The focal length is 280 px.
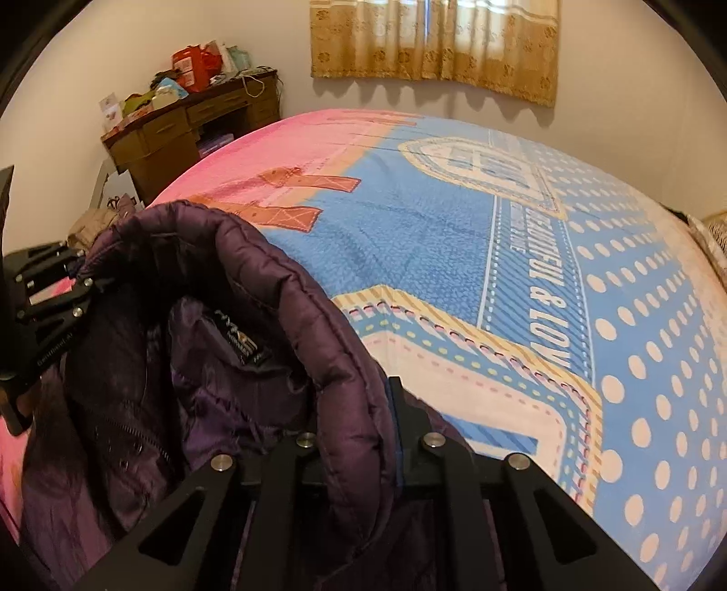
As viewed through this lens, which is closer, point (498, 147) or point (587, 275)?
point (587, 275)

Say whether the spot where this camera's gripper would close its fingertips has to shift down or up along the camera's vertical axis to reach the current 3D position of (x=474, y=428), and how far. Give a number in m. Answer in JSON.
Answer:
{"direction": "down", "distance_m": 0.038}

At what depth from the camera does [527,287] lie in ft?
0.787

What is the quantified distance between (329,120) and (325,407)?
811mm

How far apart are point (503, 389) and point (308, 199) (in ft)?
1.023

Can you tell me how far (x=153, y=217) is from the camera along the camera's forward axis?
14.3cm

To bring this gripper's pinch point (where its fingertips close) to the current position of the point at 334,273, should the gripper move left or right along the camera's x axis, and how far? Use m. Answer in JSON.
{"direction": "left", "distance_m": 0.030}

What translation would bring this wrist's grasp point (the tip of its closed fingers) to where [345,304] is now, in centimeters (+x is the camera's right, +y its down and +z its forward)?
(-1.8, -4.4, 9.9)

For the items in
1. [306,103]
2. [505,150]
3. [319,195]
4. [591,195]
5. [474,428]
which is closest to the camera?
[474,428]

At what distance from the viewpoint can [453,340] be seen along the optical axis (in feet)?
0.670

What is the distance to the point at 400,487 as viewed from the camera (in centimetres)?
6.1

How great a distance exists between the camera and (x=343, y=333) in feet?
0.324

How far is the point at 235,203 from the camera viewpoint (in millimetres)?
344

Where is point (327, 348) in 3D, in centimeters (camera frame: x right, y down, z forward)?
(-1.3, 1.2, 9.3)

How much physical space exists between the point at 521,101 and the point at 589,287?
4.812 feet

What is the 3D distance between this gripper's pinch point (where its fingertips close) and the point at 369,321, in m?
0.093

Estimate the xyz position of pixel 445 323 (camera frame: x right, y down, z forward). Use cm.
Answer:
(6.2, 0.8, 21.5)

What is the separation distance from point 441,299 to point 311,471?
0.189 metres

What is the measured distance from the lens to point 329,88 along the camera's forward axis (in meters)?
1.355

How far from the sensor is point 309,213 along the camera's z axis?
316 mm

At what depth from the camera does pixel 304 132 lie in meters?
0.565

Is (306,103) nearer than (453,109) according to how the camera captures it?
No

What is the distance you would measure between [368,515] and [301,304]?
76 millimetres

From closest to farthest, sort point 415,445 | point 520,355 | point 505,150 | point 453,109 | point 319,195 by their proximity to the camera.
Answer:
point 415,445, point 520,355, point 319,195, point 505,150, point 453,109

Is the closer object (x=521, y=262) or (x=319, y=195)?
(x=521, y=262)

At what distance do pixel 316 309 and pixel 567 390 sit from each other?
199 mm

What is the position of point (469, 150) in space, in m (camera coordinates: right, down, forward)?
(0.218, -0.344, 0.492)
